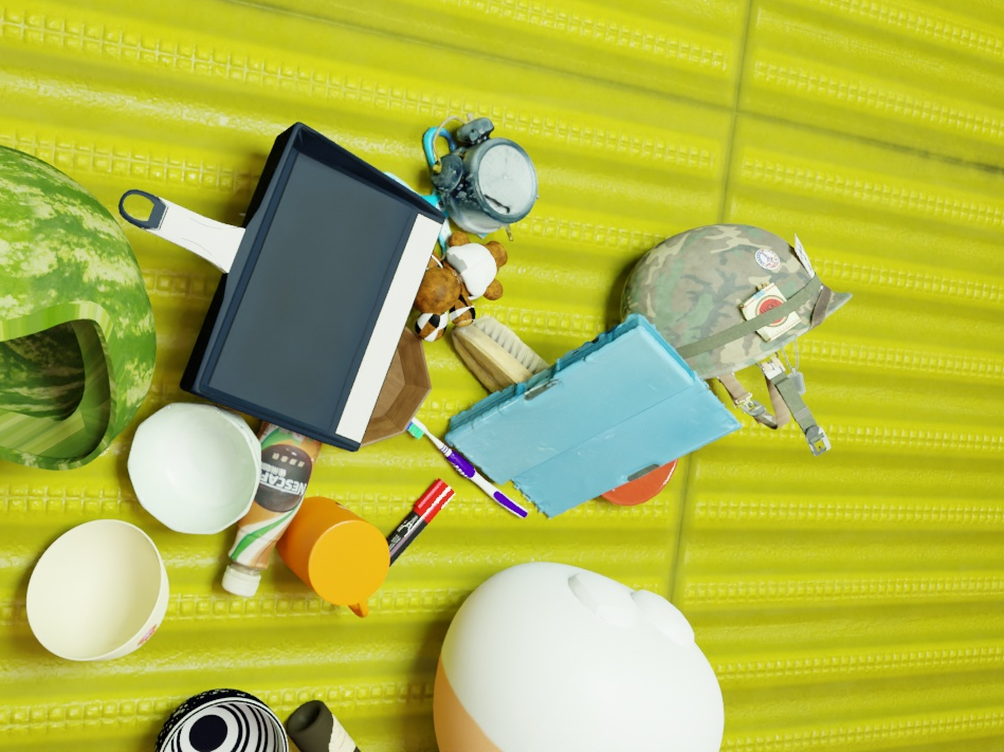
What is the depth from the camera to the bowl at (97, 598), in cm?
82.9
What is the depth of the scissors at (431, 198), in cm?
94.3
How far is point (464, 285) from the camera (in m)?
0.90
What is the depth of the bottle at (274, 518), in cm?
88.6
